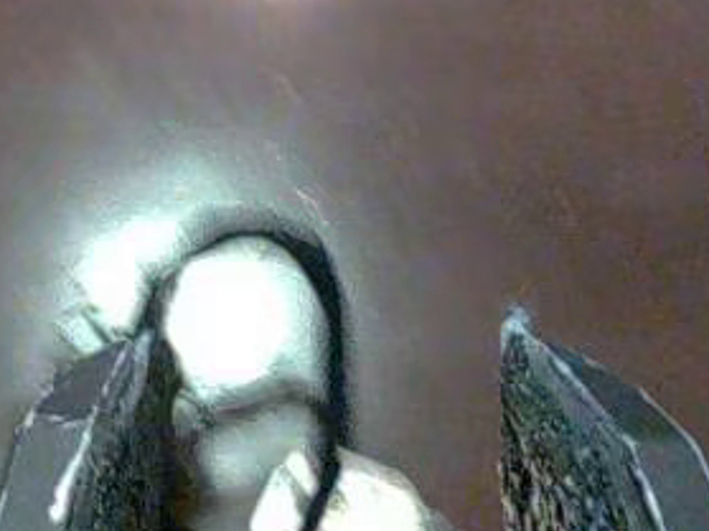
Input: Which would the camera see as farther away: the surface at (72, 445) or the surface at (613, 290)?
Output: surface at (613, 290)
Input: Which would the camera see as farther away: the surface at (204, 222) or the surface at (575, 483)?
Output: surface at (204, 222)
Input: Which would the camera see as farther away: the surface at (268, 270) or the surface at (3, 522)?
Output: surface at (268, 270)
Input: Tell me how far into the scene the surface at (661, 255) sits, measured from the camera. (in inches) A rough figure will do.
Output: 6
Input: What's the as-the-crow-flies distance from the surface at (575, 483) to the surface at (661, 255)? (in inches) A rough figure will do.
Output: 3
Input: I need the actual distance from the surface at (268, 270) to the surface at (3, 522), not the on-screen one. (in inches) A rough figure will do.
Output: 3
